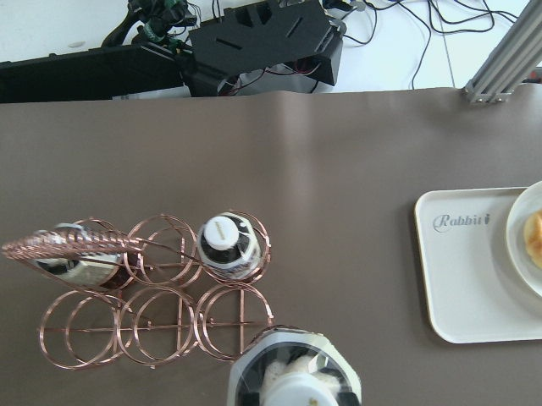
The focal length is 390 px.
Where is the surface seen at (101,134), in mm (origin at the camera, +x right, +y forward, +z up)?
(-288, 667, 121)

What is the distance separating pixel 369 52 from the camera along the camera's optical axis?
0.874 m

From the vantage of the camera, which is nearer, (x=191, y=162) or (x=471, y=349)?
(x=471, y=349)

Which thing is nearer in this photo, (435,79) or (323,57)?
(323,57)

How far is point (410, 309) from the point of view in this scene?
550 millimetres

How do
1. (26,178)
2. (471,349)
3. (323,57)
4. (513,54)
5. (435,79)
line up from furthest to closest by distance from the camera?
(435,79)
(323,57)
(26,178)
(513,54)
(471,349)

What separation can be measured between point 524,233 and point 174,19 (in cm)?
71.8

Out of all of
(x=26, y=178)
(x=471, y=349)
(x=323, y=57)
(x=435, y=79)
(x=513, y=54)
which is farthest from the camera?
(x=435, y=79)

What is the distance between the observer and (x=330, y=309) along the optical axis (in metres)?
0.555

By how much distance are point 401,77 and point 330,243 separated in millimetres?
456

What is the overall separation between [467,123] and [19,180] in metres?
0.739

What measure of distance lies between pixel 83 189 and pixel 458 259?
585 mm

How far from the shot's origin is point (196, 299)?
0.568 meters

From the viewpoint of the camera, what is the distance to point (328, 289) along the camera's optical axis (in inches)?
22.20

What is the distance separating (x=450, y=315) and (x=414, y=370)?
9.1 centimetres

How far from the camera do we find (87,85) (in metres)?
0.802

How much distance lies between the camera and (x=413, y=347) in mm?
533

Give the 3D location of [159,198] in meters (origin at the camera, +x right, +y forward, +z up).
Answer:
(-0.177, 0.623, 0.011)

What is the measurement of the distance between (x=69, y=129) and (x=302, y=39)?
44.6 cm

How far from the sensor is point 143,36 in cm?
77.2

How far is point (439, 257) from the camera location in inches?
22.57

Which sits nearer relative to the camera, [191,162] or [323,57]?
[191,162]

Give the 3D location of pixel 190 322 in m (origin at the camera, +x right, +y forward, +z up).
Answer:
(-0.114, 0.555, -0.166)
